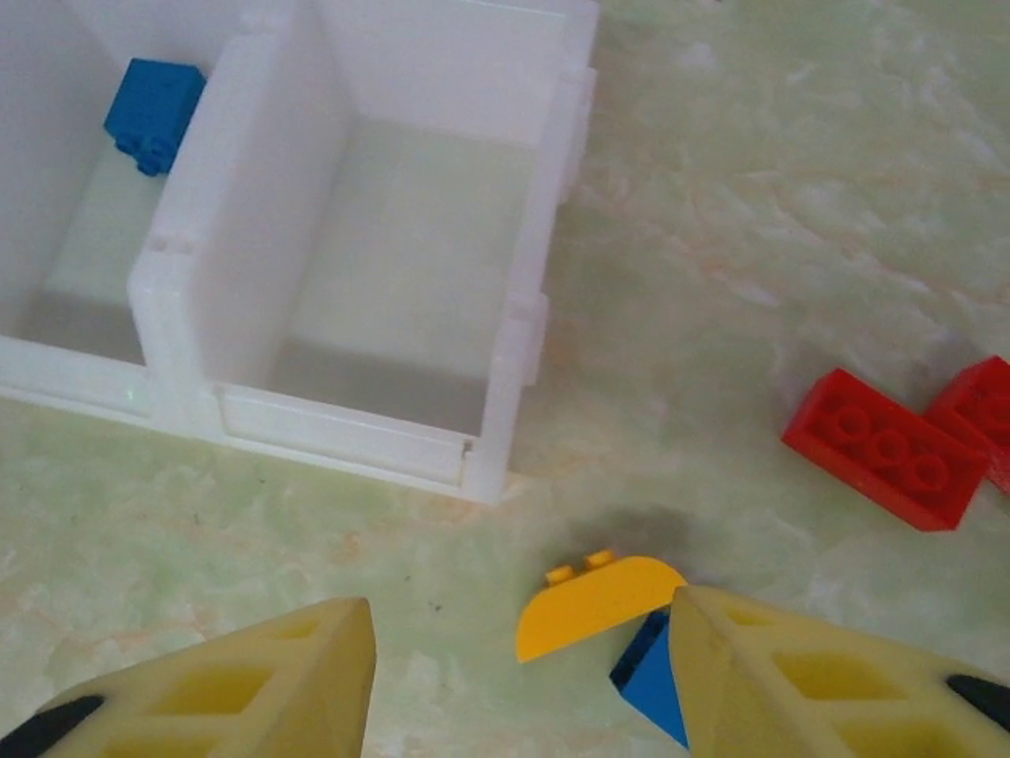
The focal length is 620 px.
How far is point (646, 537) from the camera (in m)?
0.25
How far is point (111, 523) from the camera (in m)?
0.25
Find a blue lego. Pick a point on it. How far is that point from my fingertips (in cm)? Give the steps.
Where the fingertips would meet: pixel (520, 620), depth ≈ 9.3 cm
Blue lego: pixel (160, 93), depth ≈ 26.9 cm
Ahead = object depth - fingertip depth = 26.9 - 9.3 = 17.6 cm
Right of the fingertips ≈ -15.6 cm
Down from the fingertips ≈ -16.3 cm
Distance = √(ahead² + right² + down²) = √(17.6² + (-15.6)² + (-16.3)²) = 28.6 cm
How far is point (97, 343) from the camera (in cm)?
27.3
